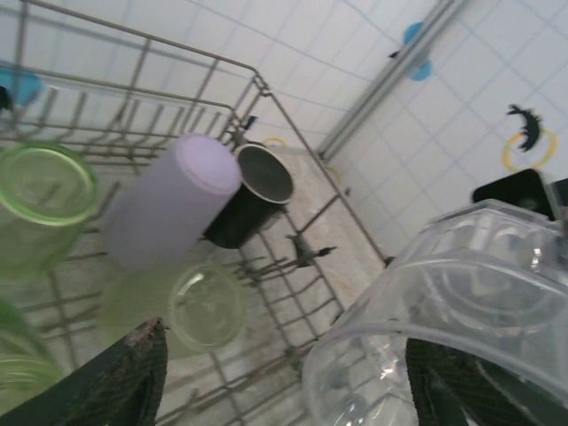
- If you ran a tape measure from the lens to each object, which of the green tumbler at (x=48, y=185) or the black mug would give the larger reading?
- The black mug.
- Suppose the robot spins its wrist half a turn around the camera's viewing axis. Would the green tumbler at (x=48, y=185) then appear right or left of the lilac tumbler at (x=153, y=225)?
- Right.
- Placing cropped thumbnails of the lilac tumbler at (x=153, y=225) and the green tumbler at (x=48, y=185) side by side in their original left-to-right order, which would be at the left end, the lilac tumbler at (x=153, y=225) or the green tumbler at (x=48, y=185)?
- The green tumbler.
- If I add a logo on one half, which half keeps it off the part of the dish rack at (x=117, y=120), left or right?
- Right.
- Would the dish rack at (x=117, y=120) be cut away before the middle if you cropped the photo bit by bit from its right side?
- No.
